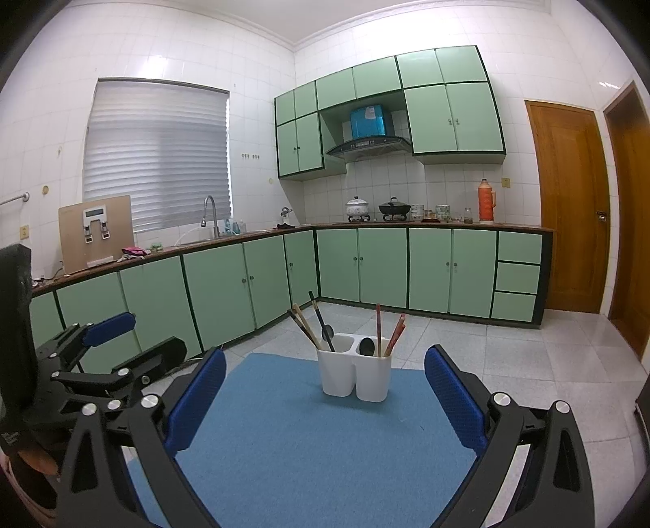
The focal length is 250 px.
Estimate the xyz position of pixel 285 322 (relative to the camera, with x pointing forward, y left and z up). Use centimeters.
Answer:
(217.7, 35.2, -40.7)

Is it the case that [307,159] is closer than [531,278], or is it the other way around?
[531,278]

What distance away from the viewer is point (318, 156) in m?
2.35

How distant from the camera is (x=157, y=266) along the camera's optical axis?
125.5cm

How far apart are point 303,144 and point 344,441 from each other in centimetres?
268.0

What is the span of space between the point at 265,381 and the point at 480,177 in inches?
95.07

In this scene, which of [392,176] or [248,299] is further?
[392,176]

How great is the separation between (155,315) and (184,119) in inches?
68.72

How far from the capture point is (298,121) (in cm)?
236.2

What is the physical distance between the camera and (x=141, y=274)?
1174 millimetres

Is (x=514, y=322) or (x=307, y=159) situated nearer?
(x=514, y=322)

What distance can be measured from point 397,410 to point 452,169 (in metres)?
2.33

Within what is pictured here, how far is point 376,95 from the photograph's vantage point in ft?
5.97

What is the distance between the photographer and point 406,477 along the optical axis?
0.28 m

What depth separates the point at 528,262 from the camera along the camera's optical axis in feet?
4.59

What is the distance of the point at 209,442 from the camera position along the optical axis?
0.36m

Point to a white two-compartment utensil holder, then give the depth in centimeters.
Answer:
(354,373), 48.3 centimeters

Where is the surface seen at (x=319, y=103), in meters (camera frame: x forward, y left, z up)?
(2.155, 0.062, 1.808)

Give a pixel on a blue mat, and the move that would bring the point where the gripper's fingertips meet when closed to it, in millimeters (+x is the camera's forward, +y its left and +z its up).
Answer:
[317,438], offset (257, 16, -260)

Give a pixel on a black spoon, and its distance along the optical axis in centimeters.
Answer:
[329, 334], 52.4 centimeters
